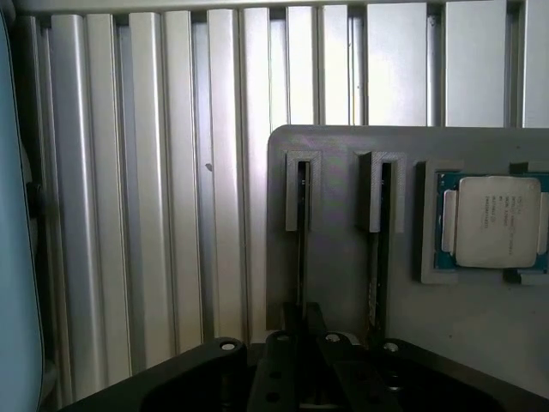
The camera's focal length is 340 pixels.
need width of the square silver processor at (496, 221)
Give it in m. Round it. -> 0.04 m
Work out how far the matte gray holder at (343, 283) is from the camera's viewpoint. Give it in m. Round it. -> 0.17 m
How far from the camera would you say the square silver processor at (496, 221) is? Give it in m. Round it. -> 0.15 m
